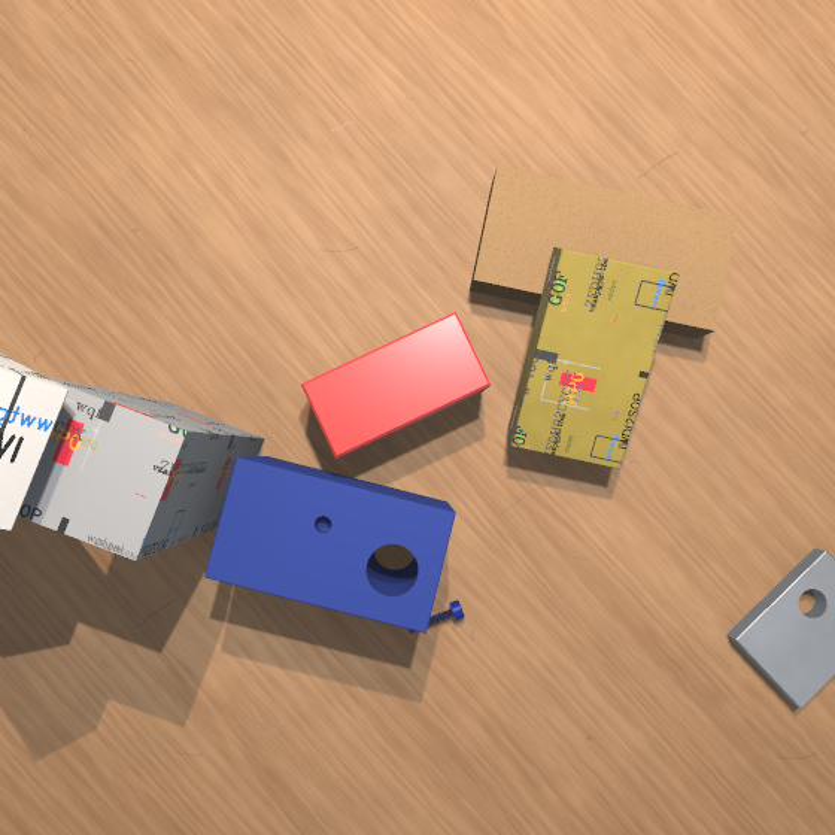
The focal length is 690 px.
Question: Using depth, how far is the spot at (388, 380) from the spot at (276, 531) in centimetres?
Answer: 8.5cm.

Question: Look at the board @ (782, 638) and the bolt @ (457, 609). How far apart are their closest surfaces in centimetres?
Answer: 13.7cm.

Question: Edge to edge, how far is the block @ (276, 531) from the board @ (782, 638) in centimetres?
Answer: 15.8cm.

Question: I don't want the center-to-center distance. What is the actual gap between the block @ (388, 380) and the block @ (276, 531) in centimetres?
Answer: 0.9cm.

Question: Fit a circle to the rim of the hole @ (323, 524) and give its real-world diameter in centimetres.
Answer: 0.7cm.

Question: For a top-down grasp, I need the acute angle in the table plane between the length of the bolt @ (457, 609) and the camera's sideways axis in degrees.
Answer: 21°.

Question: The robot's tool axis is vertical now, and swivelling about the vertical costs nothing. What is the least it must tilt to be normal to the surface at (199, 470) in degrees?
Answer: 90°.

